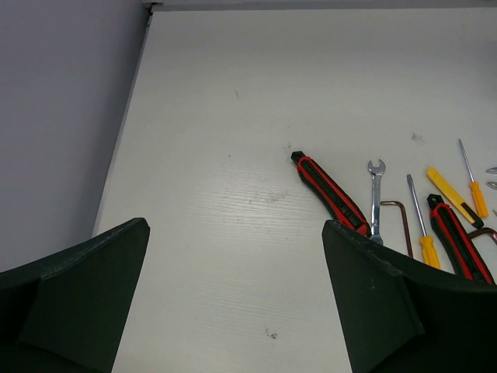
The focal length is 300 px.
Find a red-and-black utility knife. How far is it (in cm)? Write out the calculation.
Pixel: (338, 203)
Edge pixels: (322, 201), (339, 187)
Span in the image = sqrt((339 - 322)**2 + (201 - 187)**2) = 22 px
Actual span ~ 3.1 cm
Distance from the camera = focal length * actual span / span in the image = 300 * 3.1 / 22 = 42.3 cm
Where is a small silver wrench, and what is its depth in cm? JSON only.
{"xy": [377, 171], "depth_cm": 44.6}
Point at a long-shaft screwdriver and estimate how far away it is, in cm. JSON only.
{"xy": [430, 256], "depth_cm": 39.4}
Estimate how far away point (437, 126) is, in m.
0.459
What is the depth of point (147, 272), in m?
0.442
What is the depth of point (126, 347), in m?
0.413
